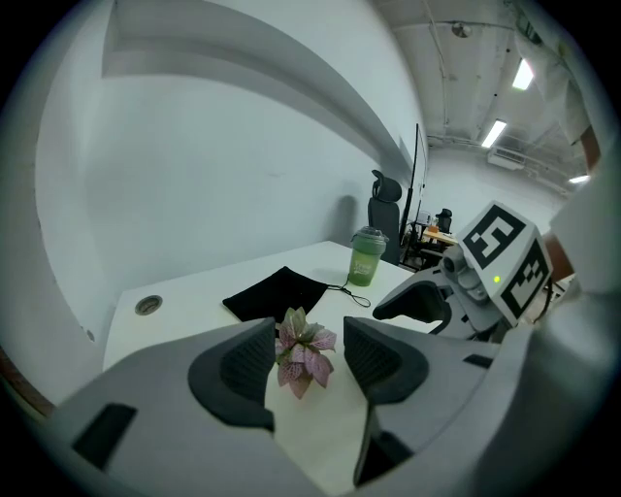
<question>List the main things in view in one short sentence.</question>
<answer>A pink flower-like plant, a black pouch, a green lidded cup, a white table, a dark chair and gripper parts with black-and-white markers are in view.</answer>
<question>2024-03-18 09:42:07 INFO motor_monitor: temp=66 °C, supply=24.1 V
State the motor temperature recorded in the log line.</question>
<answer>66 °C</answer>
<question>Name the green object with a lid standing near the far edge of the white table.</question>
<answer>A cup</answer>
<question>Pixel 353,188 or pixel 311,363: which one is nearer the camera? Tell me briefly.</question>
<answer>Pretty sure it's pixel 311,363.</answer>
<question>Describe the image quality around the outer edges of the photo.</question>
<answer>Dark corners with fisheye distortion</answer>
